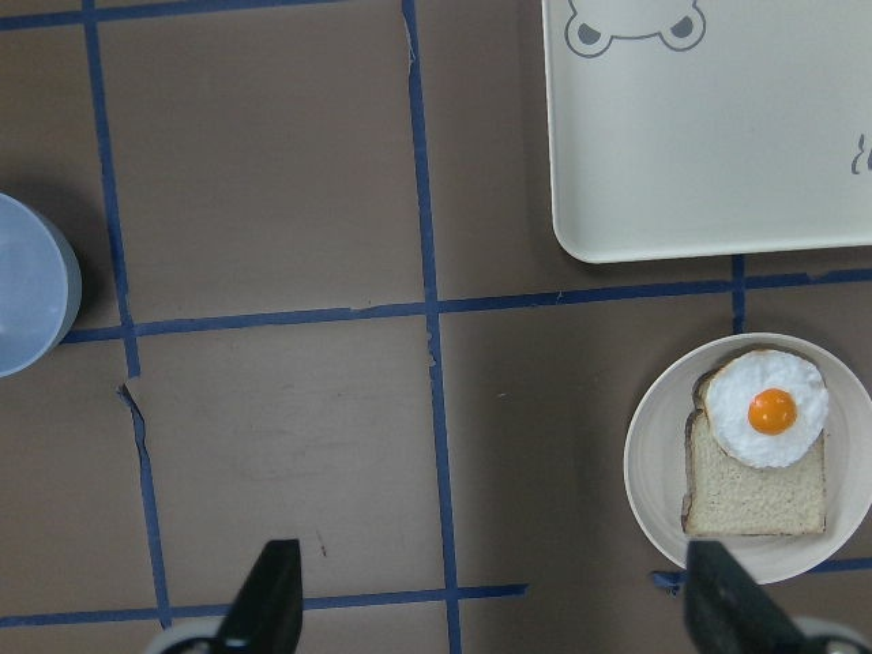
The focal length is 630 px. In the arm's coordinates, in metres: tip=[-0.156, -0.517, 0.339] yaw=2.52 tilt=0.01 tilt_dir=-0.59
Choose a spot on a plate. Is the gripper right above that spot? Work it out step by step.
Plate: at (656, 480)
Going straight down, the gripper lands at: (458, 355)
Offset right in the picture ≈ 0.159 m
Offset up in the picture ≈ -0.102 m
Picture right, in the arm's axes = (cos(yaw), sin(yaw)) = (cos(2.52), sin(2.52)) = (-0.813, 0.582)
Picture up, in the arm's axes = (-sin(yaw), cos(yaw)) = (-0.582, -0.813)
Move = offset right * picture right + offset up * picture up = 0.159 * (-0.813, 0.582) + (-0.102) * (-0.582, -0.813) = (-0.070, 0.175) m
Goal = tip + move = (-0.156, -0.517) + (-0.070, 0.175) = (-0.226, -0.342) m
Distance to move = sqrt((-0.070)^2 + 0.175^2) = 0.188 m
Lined up (within 0.02 m)? 0.188 >= 0.02, so no
